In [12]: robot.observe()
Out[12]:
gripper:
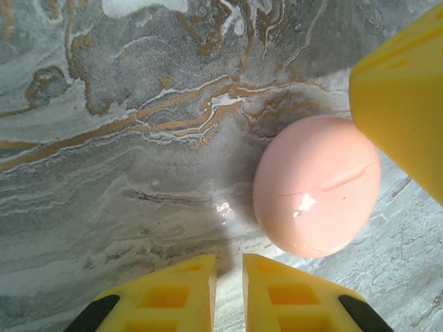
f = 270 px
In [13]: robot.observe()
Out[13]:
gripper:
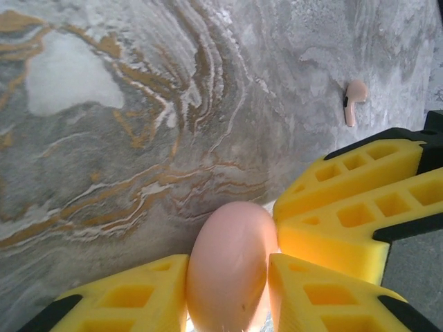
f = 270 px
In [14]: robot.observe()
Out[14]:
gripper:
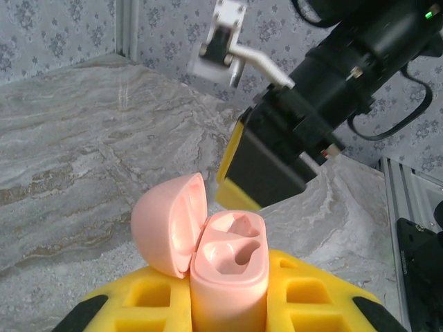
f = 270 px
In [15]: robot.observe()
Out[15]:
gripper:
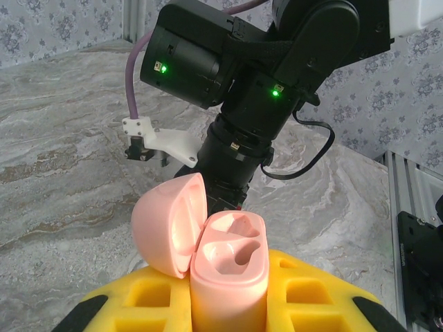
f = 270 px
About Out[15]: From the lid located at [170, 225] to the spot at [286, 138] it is 21 inches.
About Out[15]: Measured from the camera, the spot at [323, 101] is 26 inches away.
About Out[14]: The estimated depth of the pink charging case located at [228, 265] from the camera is 3 inches.
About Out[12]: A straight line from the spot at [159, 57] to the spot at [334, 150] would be 2 inches long.
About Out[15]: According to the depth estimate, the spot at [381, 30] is 7 inches from the camera.
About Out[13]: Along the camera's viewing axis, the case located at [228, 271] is 3 inches out.
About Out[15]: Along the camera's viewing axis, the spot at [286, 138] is 22 inches out.
